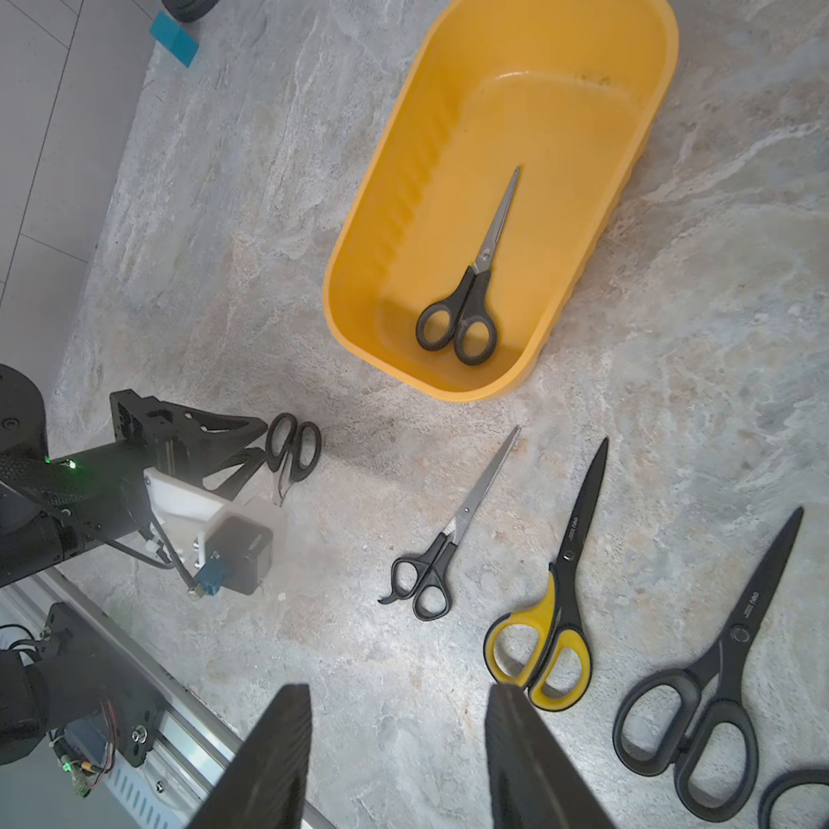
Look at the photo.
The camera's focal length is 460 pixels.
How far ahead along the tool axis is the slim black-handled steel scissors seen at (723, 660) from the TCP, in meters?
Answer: 0.129
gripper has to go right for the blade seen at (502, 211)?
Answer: yep
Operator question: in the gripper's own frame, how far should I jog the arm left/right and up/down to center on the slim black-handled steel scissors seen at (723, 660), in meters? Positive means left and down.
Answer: -0.191, 0.143
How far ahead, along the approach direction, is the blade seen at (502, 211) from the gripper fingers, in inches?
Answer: 13.0
